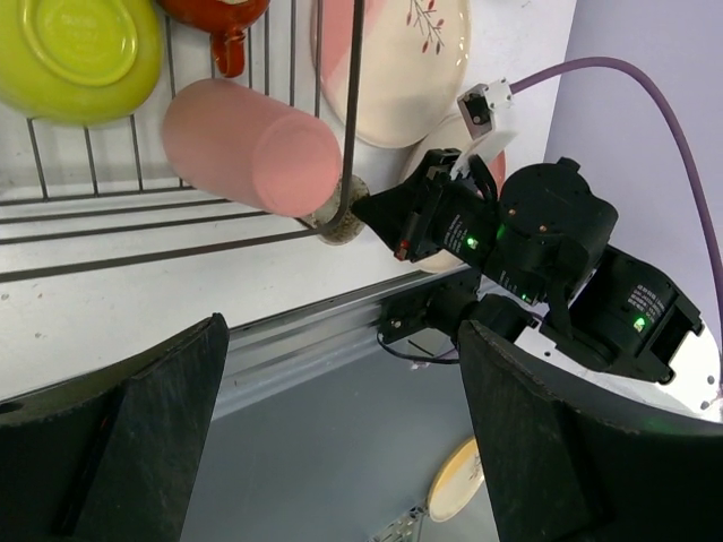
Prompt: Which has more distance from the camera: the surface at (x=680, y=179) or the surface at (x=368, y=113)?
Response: The surface at (x=680, y=179).

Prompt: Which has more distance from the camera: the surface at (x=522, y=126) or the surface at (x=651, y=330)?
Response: The surface at (x=522, y=126).

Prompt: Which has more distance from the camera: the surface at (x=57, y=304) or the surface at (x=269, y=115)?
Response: The surface at (x=57, y=304).

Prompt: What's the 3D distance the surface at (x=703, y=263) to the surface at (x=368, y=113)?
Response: Approximately 20.8 inches.

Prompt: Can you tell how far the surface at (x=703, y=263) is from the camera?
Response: Approximately 24.6 inches.

